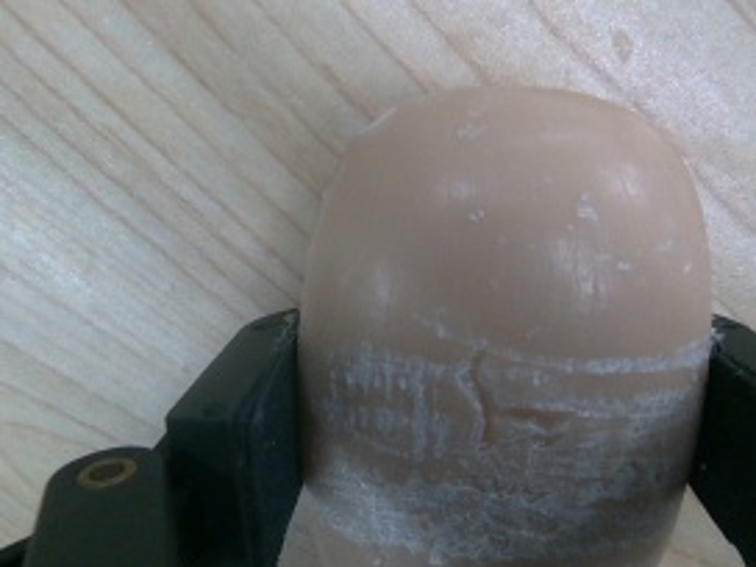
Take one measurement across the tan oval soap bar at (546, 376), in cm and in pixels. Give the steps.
True span ≈ 5.1 cm
Opposite edges: (301, 376), (701, 376)
Span in the image = 701 − 301 = 400 px
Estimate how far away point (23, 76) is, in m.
0.087
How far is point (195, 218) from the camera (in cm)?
9.4
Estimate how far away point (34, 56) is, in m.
0.086
